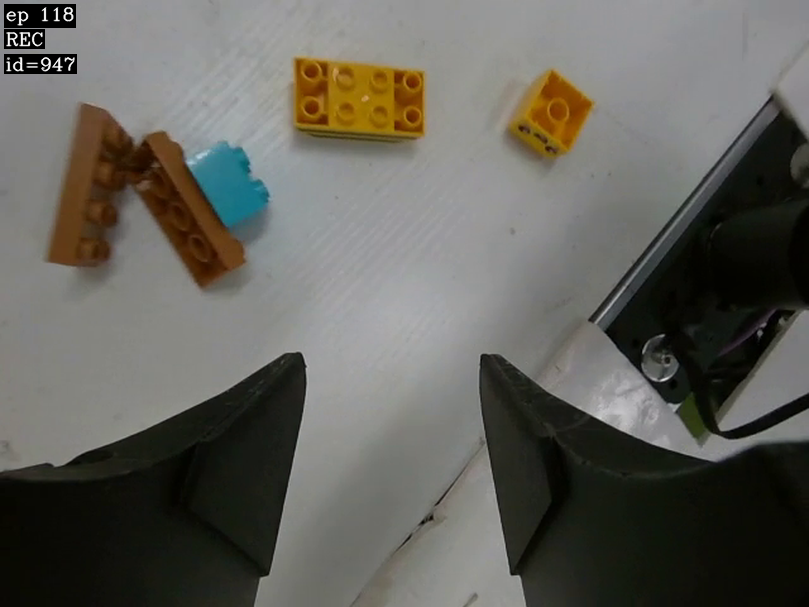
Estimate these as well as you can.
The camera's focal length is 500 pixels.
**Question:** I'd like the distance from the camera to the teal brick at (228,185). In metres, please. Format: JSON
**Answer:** {"estimate_m": 0.207}

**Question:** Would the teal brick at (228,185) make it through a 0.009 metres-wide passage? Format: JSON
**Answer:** {"estimate": false}

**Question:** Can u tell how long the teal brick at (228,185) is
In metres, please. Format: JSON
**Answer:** {"estimate_m": 0.033}

